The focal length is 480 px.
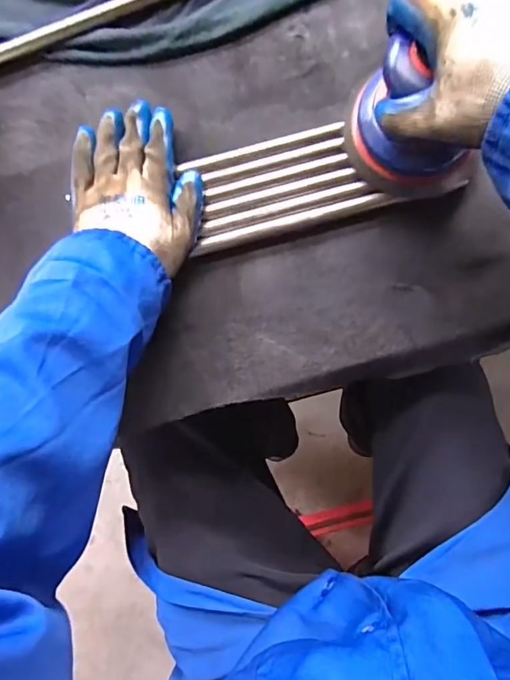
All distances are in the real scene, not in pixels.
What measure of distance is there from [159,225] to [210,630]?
38.2 centimetres

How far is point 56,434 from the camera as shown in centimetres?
29.1

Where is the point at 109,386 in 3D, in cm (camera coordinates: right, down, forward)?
(-9.8, 3.5, 33.5)

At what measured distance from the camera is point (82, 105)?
0.48 meters

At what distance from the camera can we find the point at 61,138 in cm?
47.3

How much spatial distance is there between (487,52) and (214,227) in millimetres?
236

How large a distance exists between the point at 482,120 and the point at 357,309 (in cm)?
16.1

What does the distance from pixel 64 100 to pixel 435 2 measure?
334 mm

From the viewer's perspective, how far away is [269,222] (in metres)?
0.43

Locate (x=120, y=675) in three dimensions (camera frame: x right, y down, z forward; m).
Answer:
(-0.300, 0.760, 1.023)

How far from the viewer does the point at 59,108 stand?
48.3 cm

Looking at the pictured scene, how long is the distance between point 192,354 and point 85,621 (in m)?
1.00

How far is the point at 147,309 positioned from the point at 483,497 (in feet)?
1.14

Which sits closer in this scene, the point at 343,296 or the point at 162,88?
the point at 343,296

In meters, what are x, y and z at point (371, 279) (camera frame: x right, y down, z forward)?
(0.100, -0.048, 0.407)

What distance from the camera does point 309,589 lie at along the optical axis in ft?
1.38

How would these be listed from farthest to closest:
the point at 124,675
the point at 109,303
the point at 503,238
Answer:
the point at 124,675, the point at 503,238, the point at 109,303

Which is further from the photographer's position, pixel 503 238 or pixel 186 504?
pixel 186 504

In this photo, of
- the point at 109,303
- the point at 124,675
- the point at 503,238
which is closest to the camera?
the point at 109,303

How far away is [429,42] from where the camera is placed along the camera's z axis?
1.026ft

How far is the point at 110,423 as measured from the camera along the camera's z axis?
13.19 inches

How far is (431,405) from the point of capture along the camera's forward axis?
1.389 ft

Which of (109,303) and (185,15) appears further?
(185,15)
